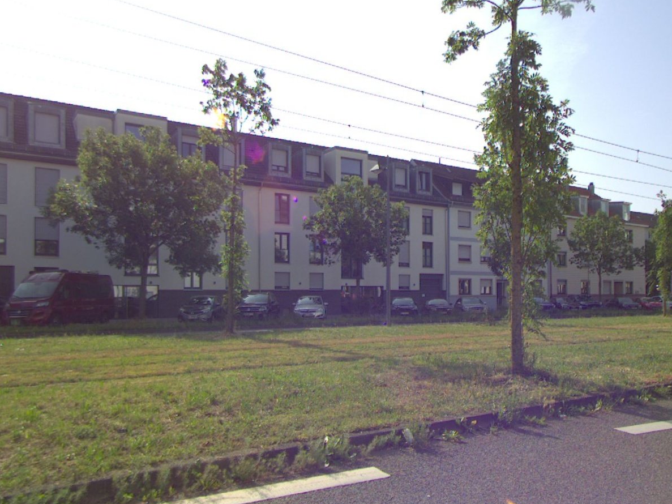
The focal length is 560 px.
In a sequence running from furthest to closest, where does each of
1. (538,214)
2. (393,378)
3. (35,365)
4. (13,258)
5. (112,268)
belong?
(112,268), (13,258), (35,365), (538,214), (393,378)

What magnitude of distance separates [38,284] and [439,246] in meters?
33.8

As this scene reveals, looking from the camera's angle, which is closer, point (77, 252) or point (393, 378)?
point (393, 378)

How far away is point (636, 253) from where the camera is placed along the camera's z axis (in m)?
55.8

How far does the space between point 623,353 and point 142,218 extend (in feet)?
66.0

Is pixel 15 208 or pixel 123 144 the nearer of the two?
pixel 123 144

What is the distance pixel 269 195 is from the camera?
1628 inches

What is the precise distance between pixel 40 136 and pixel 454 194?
109ft

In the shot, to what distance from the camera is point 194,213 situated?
31.2m

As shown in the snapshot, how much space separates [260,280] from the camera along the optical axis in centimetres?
4061

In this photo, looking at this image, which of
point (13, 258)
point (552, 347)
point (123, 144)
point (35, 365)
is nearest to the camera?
point (35, 365)

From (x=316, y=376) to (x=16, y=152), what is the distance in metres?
31.6

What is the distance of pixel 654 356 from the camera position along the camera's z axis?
944cm

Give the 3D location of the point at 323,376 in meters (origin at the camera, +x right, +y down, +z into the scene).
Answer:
(-0.16, 1.61, 7.43)

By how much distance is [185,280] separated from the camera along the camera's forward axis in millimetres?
38048

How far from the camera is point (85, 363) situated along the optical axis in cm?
950

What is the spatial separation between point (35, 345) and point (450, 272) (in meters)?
41.6

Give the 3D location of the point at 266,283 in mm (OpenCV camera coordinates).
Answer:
(-4972, 2275, 40839)

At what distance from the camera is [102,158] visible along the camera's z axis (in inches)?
1004

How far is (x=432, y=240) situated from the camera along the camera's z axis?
49.7 m

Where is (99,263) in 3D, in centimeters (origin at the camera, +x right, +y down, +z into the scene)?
(-1453, 72, 3490)

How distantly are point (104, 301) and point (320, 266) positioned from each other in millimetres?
18755
